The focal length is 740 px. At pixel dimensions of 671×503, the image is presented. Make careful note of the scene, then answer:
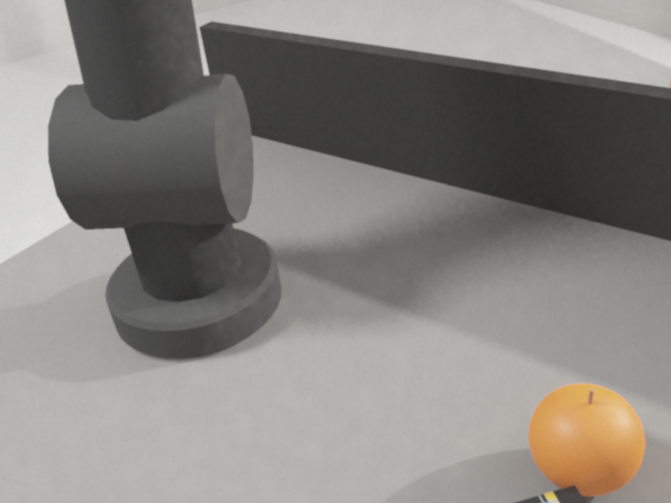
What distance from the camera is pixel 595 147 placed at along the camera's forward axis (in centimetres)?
61.0

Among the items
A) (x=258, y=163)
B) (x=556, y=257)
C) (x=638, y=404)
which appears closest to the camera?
(x=638, y=404)

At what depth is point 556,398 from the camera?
0.413m

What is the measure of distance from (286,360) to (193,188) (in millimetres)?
146

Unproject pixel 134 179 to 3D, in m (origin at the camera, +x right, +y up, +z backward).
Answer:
(-0.132, 0.047, -0.483)

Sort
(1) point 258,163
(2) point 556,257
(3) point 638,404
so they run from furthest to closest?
(1) point 258,163 > (2) point 556,257 > (3) point 638,404

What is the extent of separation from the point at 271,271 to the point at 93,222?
139 millimetres

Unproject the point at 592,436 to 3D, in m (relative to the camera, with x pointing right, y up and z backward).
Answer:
(0.137, -0.098, -0.389)

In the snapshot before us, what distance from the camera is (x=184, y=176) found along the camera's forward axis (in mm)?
479

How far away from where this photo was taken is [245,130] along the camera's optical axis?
0.551 m

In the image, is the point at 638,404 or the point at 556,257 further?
the point at 556,257

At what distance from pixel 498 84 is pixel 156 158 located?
31.2 centimetres

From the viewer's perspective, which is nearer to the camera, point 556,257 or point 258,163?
point 556,257

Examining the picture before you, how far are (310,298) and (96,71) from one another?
0.239 metres

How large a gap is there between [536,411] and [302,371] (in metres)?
0.177

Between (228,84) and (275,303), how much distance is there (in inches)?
6.91

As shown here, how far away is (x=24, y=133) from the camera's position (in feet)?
8.516

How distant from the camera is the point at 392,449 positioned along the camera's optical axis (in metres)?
0.462

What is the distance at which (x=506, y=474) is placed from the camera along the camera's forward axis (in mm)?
438

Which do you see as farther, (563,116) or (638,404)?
(563,116)

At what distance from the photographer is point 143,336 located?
54.4 centimetres

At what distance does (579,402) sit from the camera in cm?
40.3

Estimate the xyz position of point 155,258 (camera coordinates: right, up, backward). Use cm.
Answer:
(-13.1, -0.5, -53.5)
